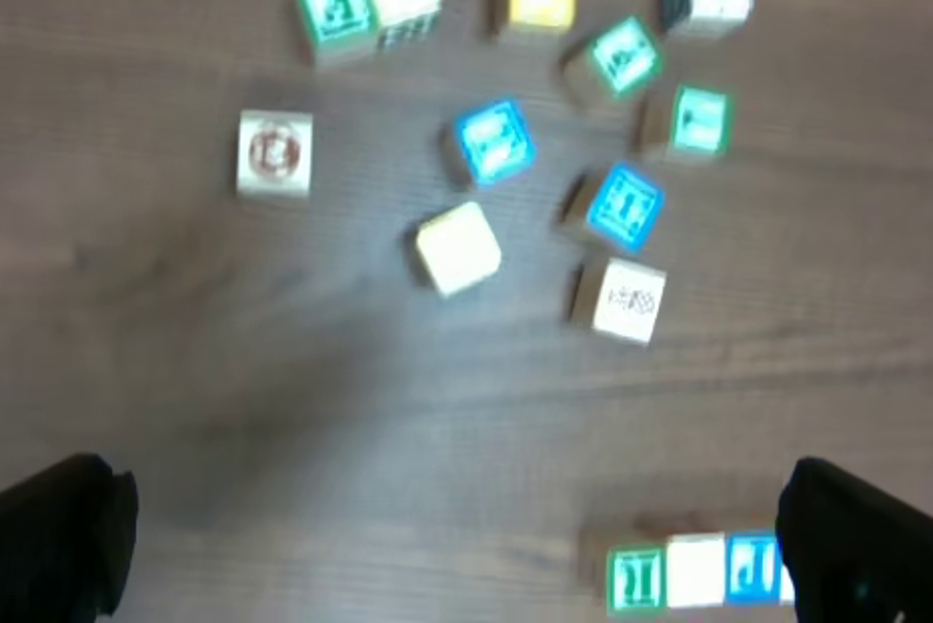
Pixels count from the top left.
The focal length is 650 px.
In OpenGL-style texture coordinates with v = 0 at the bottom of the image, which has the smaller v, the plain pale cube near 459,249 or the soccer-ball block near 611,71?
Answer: The plain pale cube
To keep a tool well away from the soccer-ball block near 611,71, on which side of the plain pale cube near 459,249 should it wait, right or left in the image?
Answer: Left
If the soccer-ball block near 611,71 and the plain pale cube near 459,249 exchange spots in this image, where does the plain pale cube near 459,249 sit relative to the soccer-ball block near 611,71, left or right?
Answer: Right
